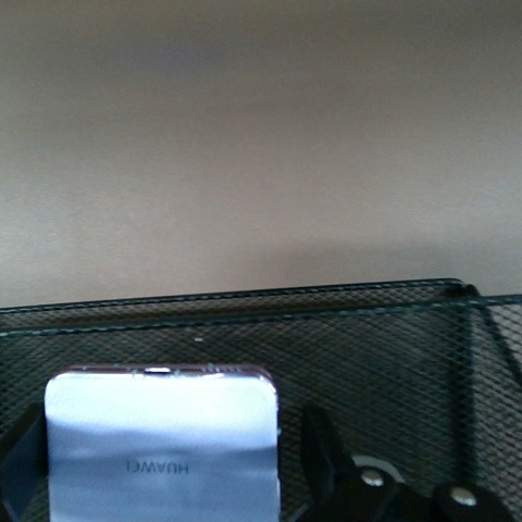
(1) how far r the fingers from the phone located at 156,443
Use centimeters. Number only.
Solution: 3.4
